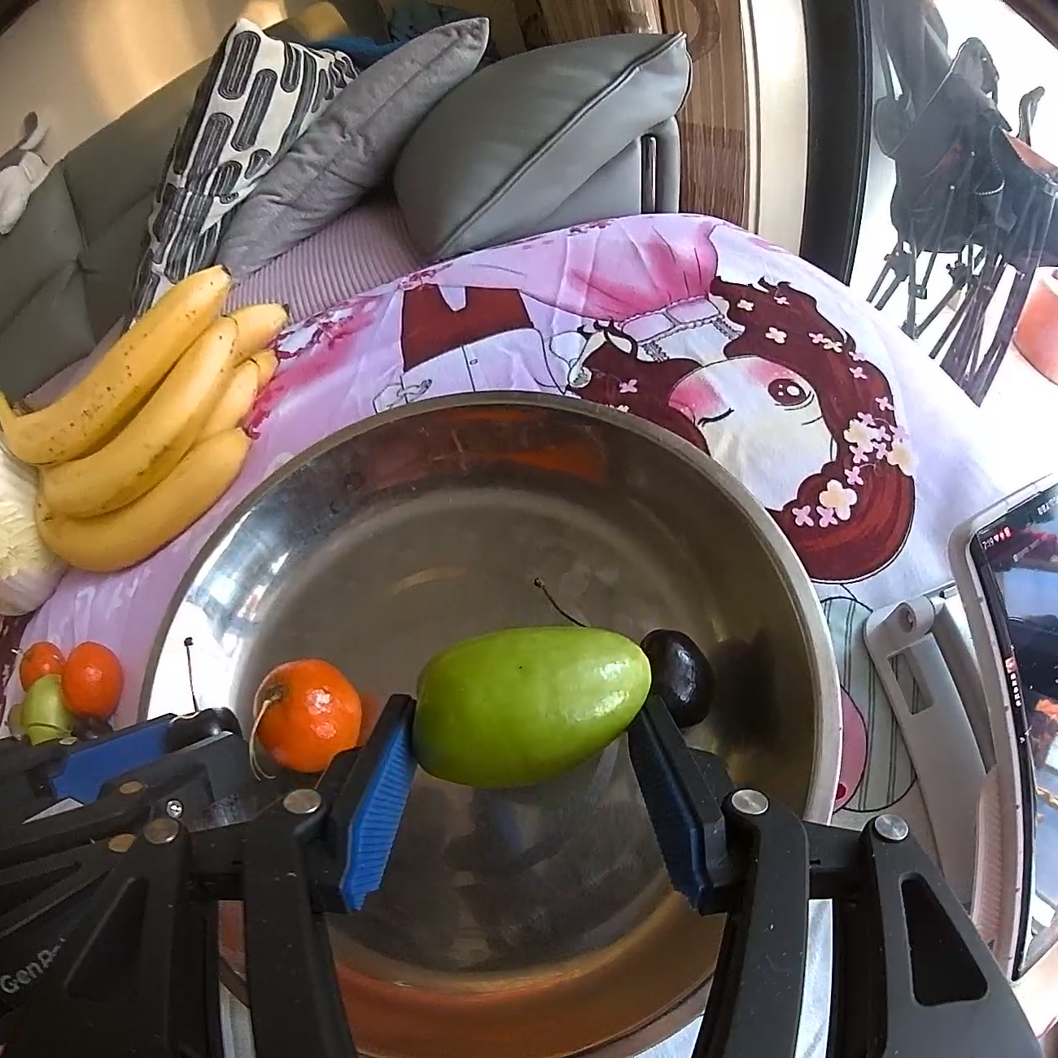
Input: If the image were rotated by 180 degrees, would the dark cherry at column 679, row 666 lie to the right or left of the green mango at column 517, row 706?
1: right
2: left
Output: 2
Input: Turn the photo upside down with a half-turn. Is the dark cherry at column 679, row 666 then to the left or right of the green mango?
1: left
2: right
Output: 1
